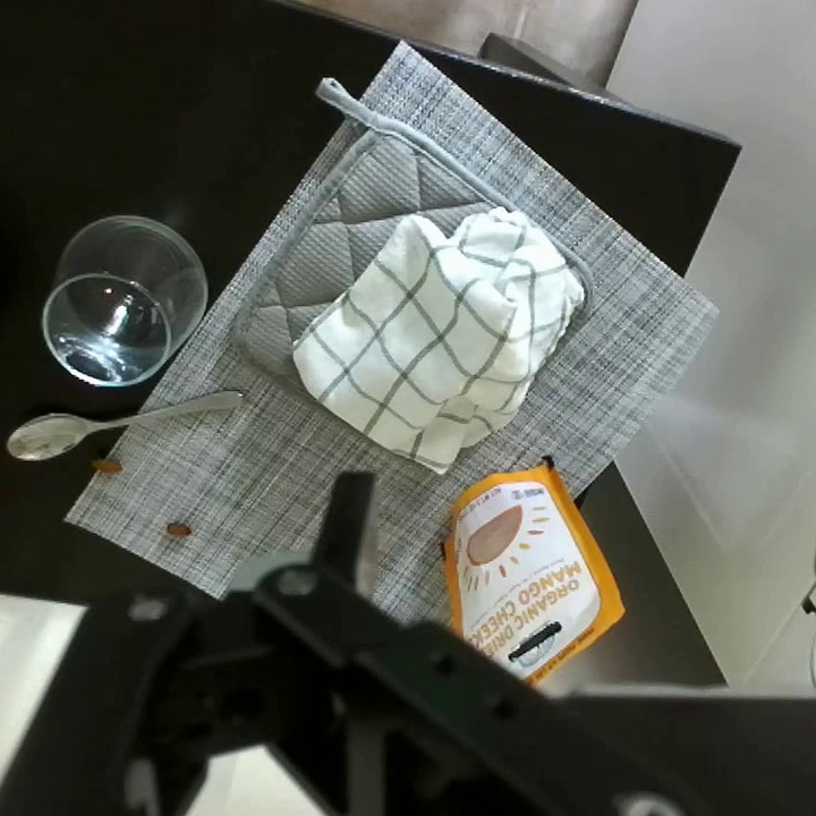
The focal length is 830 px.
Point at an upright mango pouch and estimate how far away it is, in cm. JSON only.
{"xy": [537, 577], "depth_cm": 58.0}
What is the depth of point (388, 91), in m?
0.522
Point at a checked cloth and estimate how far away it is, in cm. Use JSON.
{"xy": [439, 333], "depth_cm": 52.8}
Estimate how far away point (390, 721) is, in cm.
9.0
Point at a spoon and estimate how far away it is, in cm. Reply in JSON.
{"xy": [58, 435], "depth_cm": 61.1}
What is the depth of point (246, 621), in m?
0.113
